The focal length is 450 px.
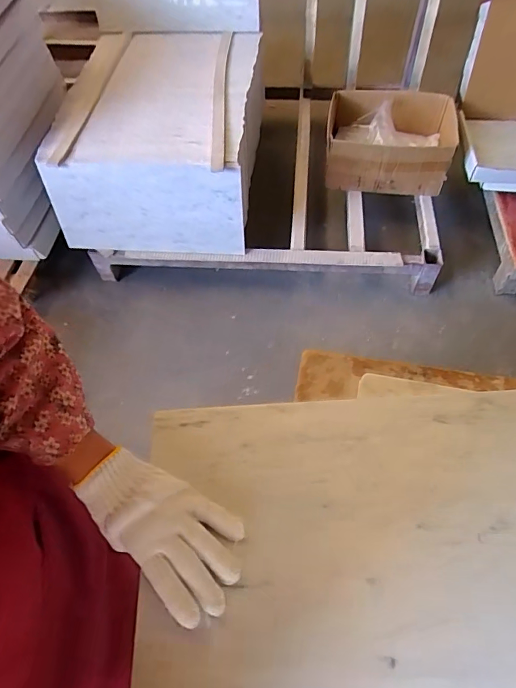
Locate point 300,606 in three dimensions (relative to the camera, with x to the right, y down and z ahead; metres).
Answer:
(0.039, 0.237, 0.404)

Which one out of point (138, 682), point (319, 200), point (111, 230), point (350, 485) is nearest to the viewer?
point (138, 682)

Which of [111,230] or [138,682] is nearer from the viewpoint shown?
[138,682]

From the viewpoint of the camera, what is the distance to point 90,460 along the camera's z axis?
43.1 centimetres

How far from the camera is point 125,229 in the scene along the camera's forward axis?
58.46 inches

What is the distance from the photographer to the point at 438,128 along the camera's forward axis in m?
1.61

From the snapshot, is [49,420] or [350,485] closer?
[49,420]

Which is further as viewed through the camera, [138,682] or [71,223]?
[71,223]

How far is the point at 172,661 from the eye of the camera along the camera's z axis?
386mm

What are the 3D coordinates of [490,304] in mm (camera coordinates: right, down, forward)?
(826, -140, 1597)

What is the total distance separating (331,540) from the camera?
1.419 feet

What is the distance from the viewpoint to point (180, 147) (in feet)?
4.45

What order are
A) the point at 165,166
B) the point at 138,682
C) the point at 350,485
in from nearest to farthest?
the point at 138,682, the point at 350,485, the point at 165,166

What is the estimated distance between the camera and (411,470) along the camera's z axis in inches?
18.20

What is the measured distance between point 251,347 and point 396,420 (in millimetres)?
1075

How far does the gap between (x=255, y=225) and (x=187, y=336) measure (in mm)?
547

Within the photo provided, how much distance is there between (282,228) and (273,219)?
0.06 meters

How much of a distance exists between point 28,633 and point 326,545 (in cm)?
26.3

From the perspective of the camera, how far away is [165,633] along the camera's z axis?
0.40m

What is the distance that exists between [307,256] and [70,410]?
1.21 m

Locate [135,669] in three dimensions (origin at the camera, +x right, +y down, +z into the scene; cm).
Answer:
(-10.5, 27.9, 38.4)

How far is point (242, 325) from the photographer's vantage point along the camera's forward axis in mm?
1585

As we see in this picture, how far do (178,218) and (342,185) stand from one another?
2.035 feet
